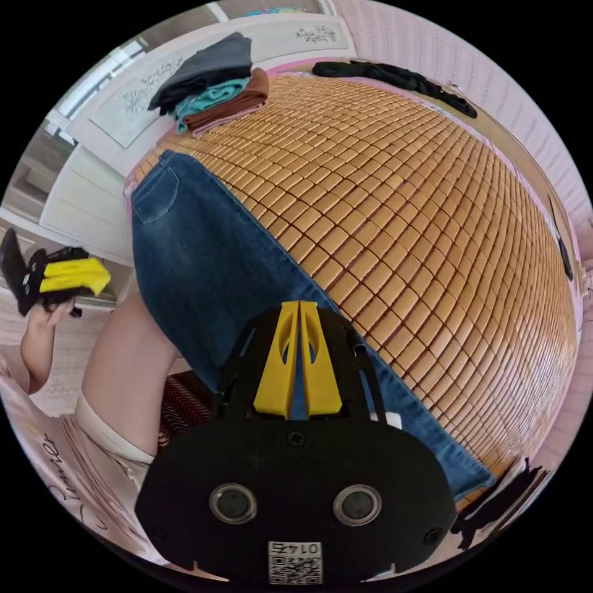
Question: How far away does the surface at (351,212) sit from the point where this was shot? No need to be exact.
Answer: ~24 centimetres

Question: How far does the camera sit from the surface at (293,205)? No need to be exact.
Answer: ~26 centimetres

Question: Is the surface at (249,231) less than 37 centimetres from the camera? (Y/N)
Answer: Y

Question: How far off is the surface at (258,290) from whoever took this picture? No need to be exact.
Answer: ~23 centimetres

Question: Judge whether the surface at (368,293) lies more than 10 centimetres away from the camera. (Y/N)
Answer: Y

